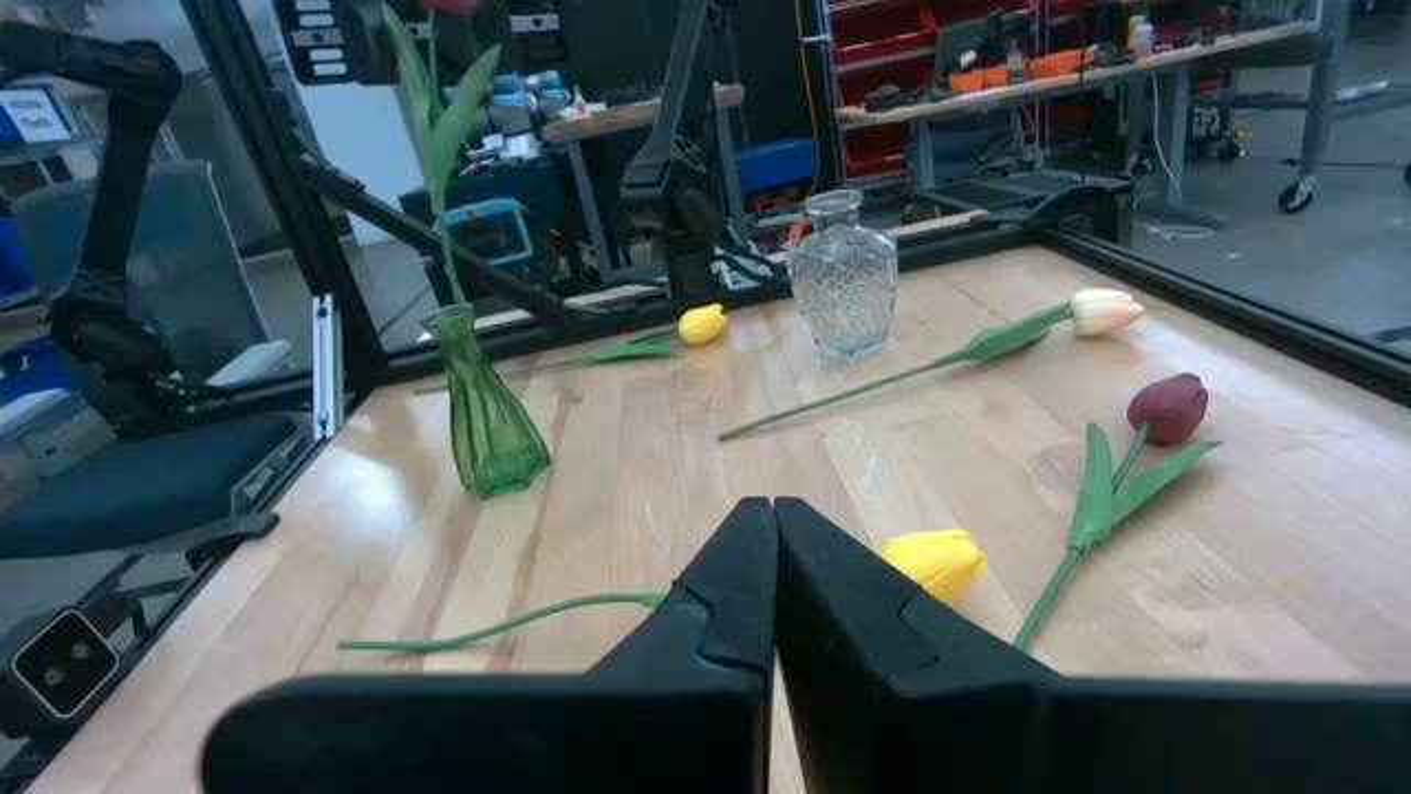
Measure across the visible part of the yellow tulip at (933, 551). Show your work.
Real span ≈ 3.2 cm
Edge pixels: (910, 534), (973, 582)
Apparent span = sqrt((973 - 910)^2 + (582 - 534)^2) = 79 px
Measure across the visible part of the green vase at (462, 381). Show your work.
Real span ≈ 13.1 cm
Edge pixels: (430, 317), (516, 488)
Apparent span = sqrt((516 - 430)^2 + (488 - 317)^2) = 191 px
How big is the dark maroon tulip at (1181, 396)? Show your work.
Real span ≈ 4.0 cm
Edge pixels: (1150, 427), (1199, 379)
Apparent span = sqrt((1199 - 1150)^2 + (427 - 379)^2) = 69 px
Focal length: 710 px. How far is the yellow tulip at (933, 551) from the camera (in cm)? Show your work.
Depth = focal length * real span / apparent span = 710 * 3.2 / 79 = 28.8 cm
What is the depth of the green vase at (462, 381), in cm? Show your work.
Depth = focal length * real span / apparent span = 710 * 13.1 / 191 = 48.7 cm
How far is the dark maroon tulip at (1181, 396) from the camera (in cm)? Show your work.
Depth = focal length * real span / apparent span = 710 * 4.0 / 69 = 41.2 cm
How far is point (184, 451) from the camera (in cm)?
157.1
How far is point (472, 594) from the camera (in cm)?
40.2
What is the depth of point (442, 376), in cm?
75.9
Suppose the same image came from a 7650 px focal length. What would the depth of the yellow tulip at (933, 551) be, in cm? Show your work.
Depth = focal length * real span / apparent span = 7650 * 3.2 / 79 = 309.9 cm
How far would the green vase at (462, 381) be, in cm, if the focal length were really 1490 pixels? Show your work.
Depth = focal length * real span / apparent span = 1490 * 13.1 / 191 = 102.2 cm
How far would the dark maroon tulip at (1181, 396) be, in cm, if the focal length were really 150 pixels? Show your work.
Depth = focal length * real span / apparent span = 150 * 4.0 / 69 = 8.7 cm
